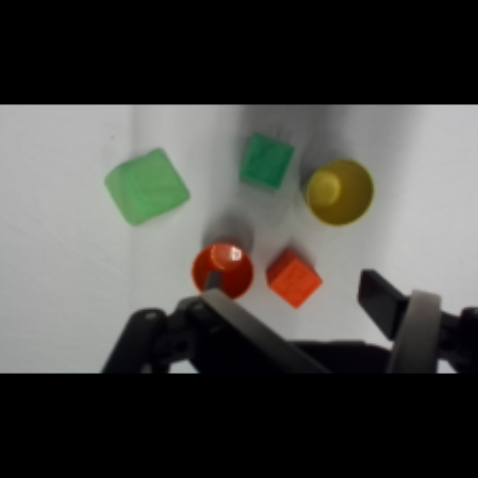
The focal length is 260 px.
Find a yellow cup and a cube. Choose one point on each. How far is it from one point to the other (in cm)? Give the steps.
Yellow cup: at (340, 193), depth ≈ 37.8 cm
Cube: at (291, 278), depth ≈ 36.3 cm
Difference in the image plane ≈ 14.4 cm
Depth difference = 37.8 - 36.3 = 1.5 cm
Total distance = √(difference in the image plane² + depth difference²) = √(14.4² + 1.5²) = 14.5 cm
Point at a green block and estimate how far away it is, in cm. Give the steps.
Pixel: (148, 186)
Opposite edges: (116, 203), (176, 171)
Apparent size = √((176 - 116)² + (203 - 171)²) = 68 px
True size ≈ 9.8 cm
Depth = focal length · true size / apparent size = 260 · 9.8 / 68 = 37.5 cm
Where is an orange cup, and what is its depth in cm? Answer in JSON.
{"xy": [235, 267], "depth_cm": 40.7}
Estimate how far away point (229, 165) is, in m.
0.38
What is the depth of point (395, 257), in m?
0.41
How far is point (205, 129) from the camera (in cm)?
36.5
